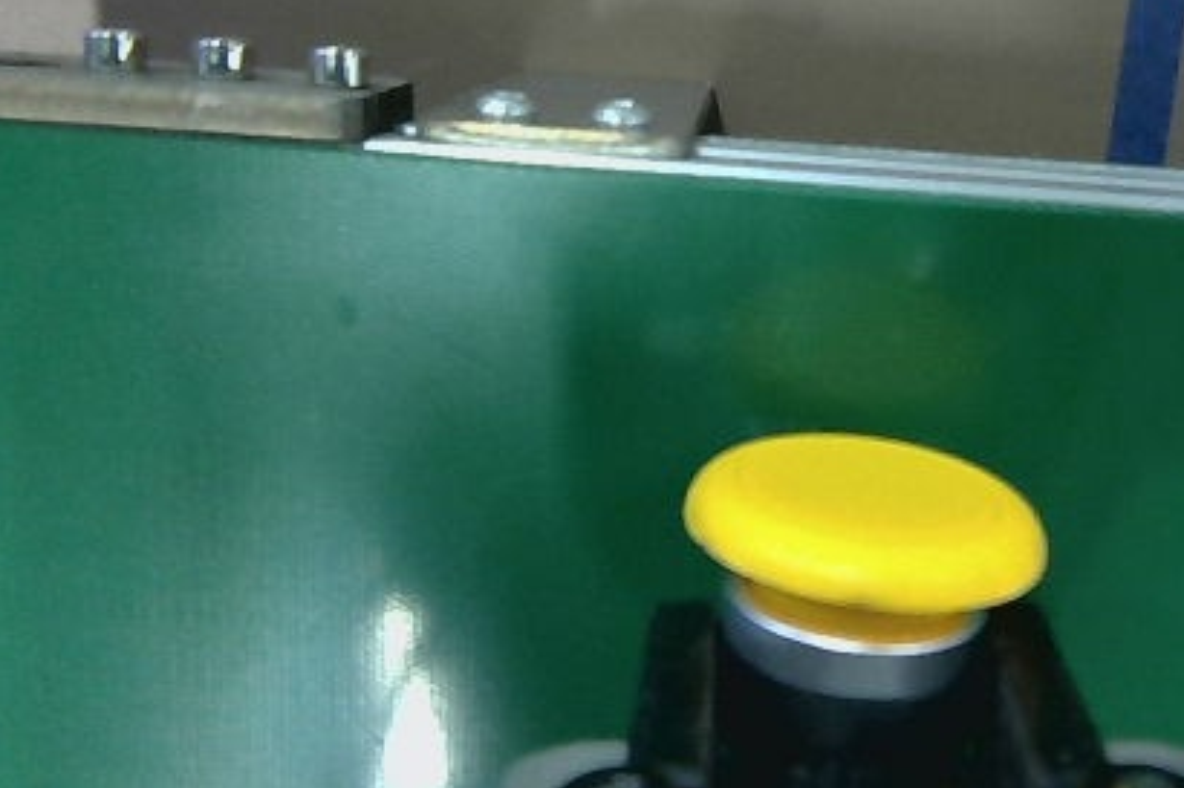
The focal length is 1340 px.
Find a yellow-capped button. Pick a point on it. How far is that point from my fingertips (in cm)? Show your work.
Where the fingertips would meet: pixel (865, 682), depth: about 16.0 cm
Yellow-capped button: pixel (864, 526), depth: about 13.9 cm
Ahead = object depth - fingertip depth = 13.9 - 16.0 = -2.1 cm
Right of the fingertips: about -0.2 cm
Down from the fingertips: about -2.4 cm
Total distance = sqrt(ahead^2 + right^2 + down^2) = sqrt((-2.1)^2 + (-0.2)^2 + (-2.4)^2) = 3.2 cm
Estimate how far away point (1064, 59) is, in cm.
23.1
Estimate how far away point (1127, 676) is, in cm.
17.9
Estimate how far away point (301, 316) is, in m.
0.17
